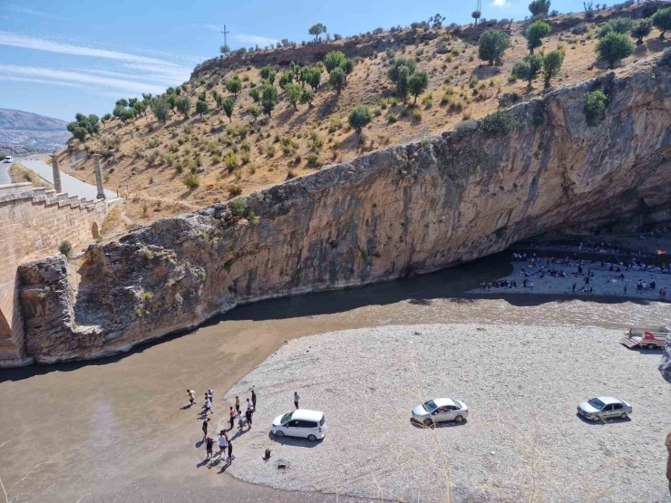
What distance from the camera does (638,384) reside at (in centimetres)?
1809

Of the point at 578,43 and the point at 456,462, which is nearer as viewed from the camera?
the point at 456,462

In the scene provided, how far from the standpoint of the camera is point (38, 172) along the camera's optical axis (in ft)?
134

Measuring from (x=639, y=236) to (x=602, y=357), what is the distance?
75.1 feet

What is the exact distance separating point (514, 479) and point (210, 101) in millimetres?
57856

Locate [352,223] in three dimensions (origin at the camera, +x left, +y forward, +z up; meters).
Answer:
(-1.21, 30.25, 2.03)

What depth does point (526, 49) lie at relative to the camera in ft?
169

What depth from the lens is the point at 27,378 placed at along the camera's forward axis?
65.6ft

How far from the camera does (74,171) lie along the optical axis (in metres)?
45.6

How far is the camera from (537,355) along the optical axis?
20688mm

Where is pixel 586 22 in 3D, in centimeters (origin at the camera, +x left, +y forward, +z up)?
(-3345, 5600, 3061)

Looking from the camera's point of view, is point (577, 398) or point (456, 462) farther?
point (577, 398)

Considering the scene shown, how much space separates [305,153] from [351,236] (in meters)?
9.77

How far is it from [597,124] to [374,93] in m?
23.7

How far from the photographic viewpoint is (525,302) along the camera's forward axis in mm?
27797

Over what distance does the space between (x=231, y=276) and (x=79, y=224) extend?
9540 millimetres

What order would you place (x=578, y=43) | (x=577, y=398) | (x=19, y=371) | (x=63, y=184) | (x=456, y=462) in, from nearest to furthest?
(x=456, y=462) → (x=577, y=398) → (x=19, y=371) → (x=63, y=184) → (x=578, y=43)

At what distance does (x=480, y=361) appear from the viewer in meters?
20.2

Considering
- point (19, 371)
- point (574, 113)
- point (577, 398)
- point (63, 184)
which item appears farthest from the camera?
point (63, 184)

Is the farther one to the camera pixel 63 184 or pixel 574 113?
pixel 63 184

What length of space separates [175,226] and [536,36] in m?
47.3

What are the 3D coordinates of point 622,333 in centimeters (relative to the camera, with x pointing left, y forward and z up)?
(-1587, 2320, -451)

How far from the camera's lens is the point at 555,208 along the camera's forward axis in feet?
113
